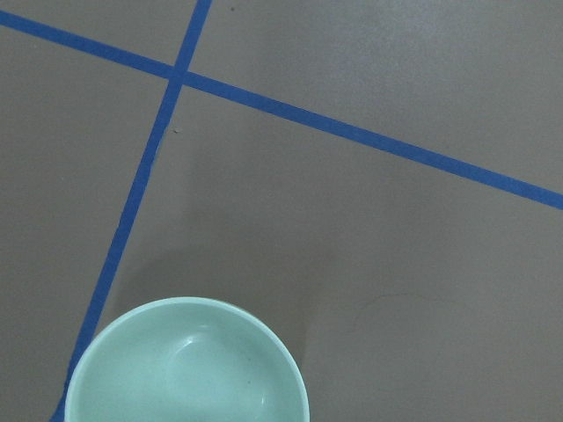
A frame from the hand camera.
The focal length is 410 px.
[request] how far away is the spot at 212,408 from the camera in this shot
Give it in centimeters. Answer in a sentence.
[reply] From the lens, the spot at 212,408 is about 27.0 cm away.
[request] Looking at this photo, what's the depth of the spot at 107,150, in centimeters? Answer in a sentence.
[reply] The depth of the spot at 107,150 is 28.5 cm.
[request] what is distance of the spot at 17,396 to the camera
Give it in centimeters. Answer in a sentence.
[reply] The scene depth at the spot at 17,396 is 28.2 cm.
